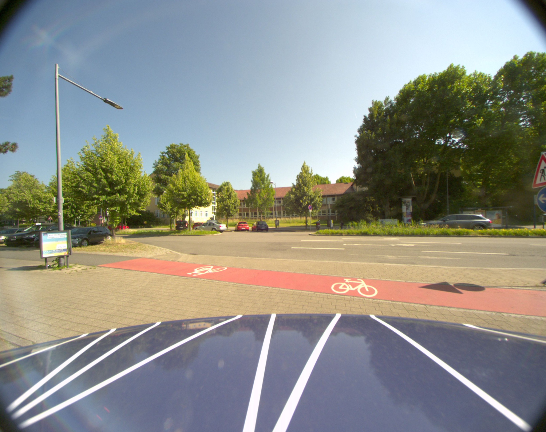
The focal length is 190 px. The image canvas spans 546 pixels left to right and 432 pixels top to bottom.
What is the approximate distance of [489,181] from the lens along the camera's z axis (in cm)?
2701

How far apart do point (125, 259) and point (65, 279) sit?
130 inches

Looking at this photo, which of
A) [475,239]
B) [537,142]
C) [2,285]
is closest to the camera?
[2,285]

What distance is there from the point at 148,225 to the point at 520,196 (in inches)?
2607

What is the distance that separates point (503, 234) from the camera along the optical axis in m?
13.1

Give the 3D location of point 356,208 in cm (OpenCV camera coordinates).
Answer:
(1495, -182, 3456)

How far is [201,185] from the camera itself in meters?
20.7

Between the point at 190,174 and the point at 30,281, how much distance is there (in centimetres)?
1644

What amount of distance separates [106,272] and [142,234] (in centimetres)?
1813

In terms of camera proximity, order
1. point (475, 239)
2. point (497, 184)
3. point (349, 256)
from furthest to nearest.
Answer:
point (497, 184) > point (475, 239) > point (349, 256)

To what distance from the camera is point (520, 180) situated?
26.1 metres

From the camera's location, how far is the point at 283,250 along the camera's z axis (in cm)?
1070

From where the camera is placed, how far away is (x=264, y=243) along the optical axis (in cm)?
1413

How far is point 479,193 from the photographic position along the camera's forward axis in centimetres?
2739

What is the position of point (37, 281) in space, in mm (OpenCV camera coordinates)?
(-7172, 1933, 5820)

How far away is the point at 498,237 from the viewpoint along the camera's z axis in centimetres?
1266

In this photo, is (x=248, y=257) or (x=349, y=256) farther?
(x=248, y=257)

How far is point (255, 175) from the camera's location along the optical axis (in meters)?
45.6

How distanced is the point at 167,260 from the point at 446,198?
42.0 meters

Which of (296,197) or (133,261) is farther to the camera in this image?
(296,197)

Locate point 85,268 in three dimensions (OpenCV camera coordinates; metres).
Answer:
(-7.36, 1.96, 7.50)

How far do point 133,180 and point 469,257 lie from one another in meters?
19.8

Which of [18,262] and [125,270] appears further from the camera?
[18,262]
